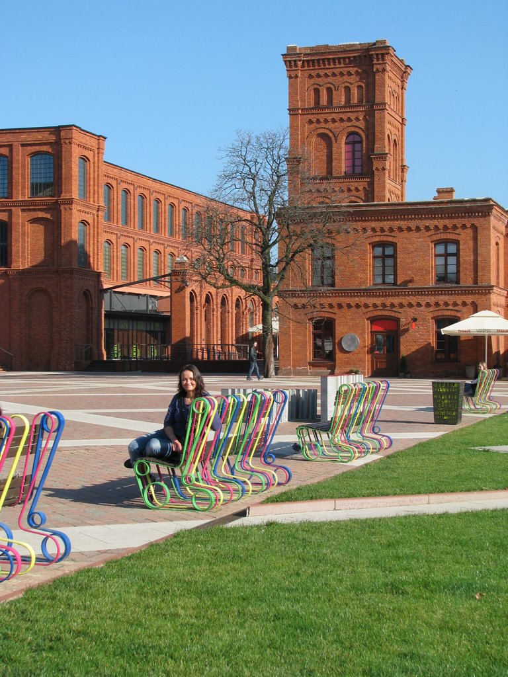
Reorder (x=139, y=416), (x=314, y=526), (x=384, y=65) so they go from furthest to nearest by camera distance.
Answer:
(x=384, y=65) → (x=139, y=416) → (x=314, y=526)

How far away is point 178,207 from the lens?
7562cm

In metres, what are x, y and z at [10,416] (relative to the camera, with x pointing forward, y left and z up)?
(6.05, 1.85, -0.59)

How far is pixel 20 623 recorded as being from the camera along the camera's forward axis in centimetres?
443

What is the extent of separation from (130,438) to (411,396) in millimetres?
13619

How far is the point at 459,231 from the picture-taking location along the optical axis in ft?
133

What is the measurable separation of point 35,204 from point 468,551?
171 ft

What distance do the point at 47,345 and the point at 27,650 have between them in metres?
51.5

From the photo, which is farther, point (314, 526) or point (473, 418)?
point (473, 418)

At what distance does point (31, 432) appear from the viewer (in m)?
5.94

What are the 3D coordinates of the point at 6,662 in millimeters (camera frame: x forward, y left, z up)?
(3914, 1211, -1590)

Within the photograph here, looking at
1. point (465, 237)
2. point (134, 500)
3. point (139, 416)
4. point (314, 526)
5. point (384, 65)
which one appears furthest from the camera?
point (384, 65)

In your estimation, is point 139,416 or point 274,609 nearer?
point 274,609

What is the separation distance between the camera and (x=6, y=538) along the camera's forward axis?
5.99 m

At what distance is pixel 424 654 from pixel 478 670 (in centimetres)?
28

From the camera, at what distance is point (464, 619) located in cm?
446

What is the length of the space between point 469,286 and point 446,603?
3700cm

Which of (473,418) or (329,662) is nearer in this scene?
(329,662)

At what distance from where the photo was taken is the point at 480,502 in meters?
8.12

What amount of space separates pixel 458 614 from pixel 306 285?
123 ft

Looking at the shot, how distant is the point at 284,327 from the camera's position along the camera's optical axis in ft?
142

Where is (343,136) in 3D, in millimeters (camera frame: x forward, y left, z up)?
(50344, -5650, 12738)

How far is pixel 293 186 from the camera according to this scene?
40719 mm
